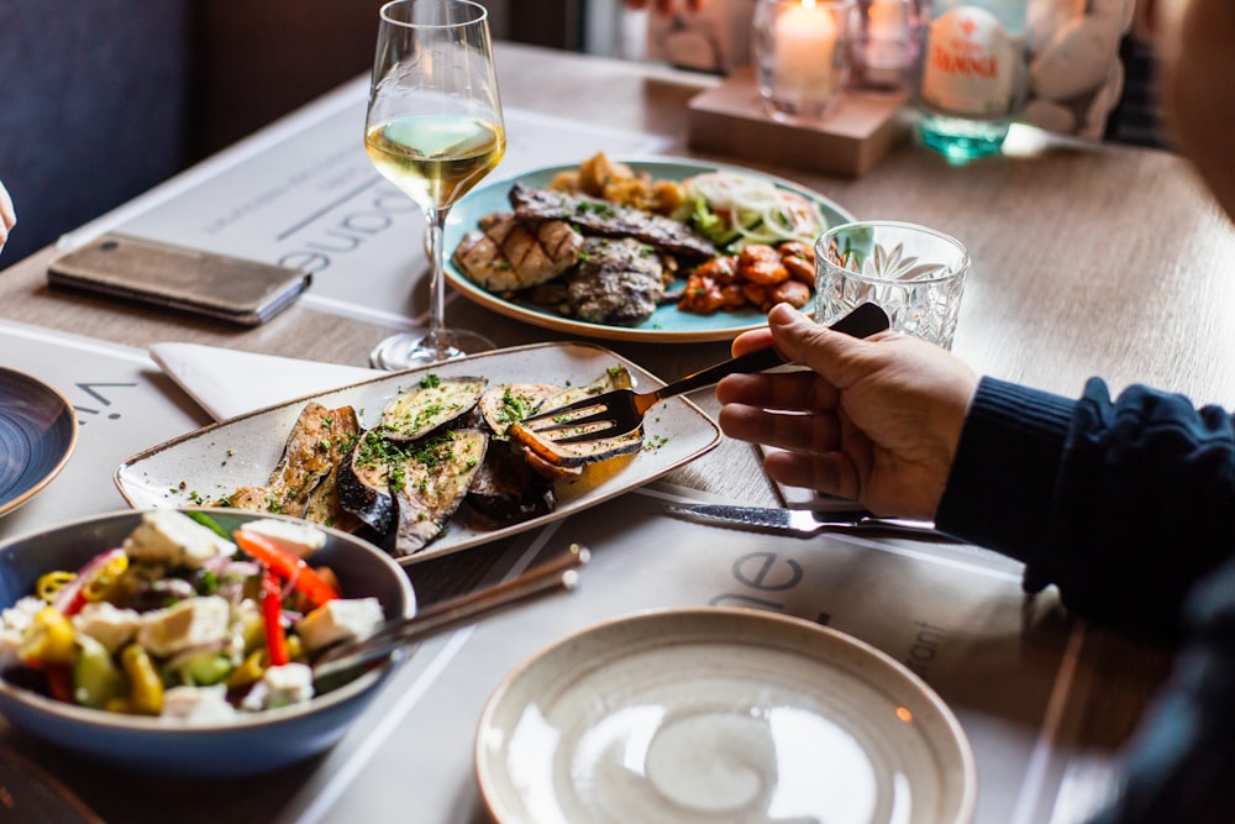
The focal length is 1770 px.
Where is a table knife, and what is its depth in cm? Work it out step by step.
Pixel: (807, 521)
Edge pixels: (666, 509), (955, 539)
Apparent size = sqrt((955 - 666)**2 + (539 - 509)**2) = 291 px
True size ~ 13.6 cm
Distance from the camera = focal length * true size / apparent size = 1770 * 13.6 / 291 = 82.7 cm
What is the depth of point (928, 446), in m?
0.81
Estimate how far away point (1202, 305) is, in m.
1.07
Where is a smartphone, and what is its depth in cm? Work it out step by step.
Pixel: (180, 278)
Edge pixels: (52, 261), (299, 295)
Apparent size = sqrt((299 - 52)**2 + (295 - 261)**2) = 249 px
True size ~ 14.5 cm
Distance from the camera = focal length * true size / apparent size = 1770 * 14.5 / 249 = 103.1 cm
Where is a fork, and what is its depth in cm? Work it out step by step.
Pixel: (636, 404)
Edge pixels: (535, 431), (886, 315)
Apparent size = sqrt((886 - 535)**2 + (431 - 315)**2) = 370 px
True size ~ 18.0 cm
Distance from the camera = focal length * true size / apparent size = 1770 * 18.0 / 370 = 86.1 cm
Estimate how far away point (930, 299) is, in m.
0.91
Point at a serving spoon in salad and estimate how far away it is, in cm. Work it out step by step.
Pixel: (448, 615)
Edge pixels: (313, 675), (589, 556)
Apparent size = sqrt((589 - 313)**2 + (675 - 556)**2) = 301 px
True size ~ 11.3 cm
Distance from the camera = focal length * true size / apparent size = 1770 * 11.3 / 301 = 66.4 cm
